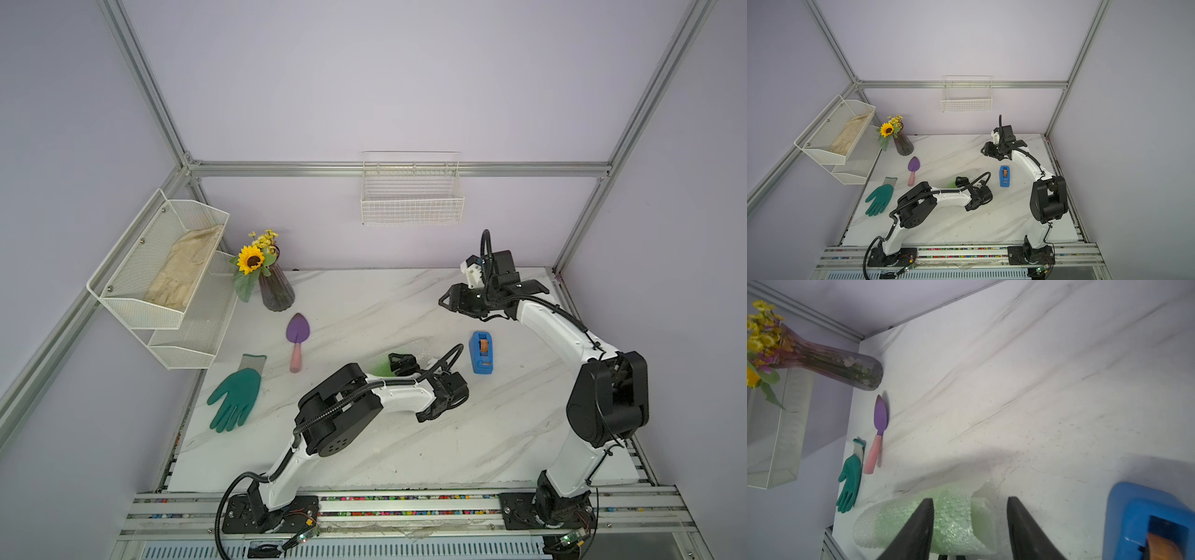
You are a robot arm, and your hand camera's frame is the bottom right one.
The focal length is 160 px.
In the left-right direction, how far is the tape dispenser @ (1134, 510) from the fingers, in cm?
right 15.5 centimetres
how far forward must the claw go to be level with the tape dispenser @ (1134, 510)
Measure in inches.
1.3 inches
